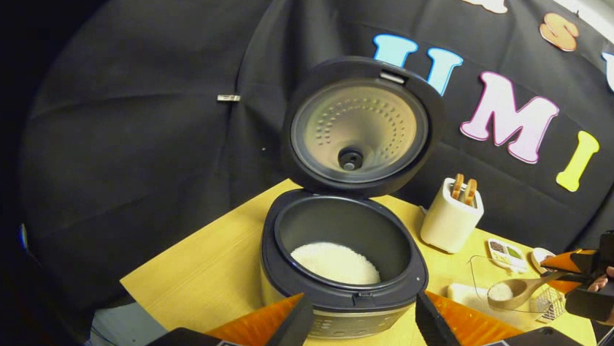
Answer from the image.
How far away does point column 477, row 48 sit from the point where this was shot? Measure in m. Round it.
0.58 metres
How far away does point column 407, row 294 sit from the point where this was shot? Measure in m. Round it.
0.22 metres
How far away does point column 399, row 238 sit from the point where this was shot? Measure in m. Round it.
0.33 metres
How far away does point column 198, row 267 sit from the point where this was shot? Measure in m. Round it.
0.35 metres
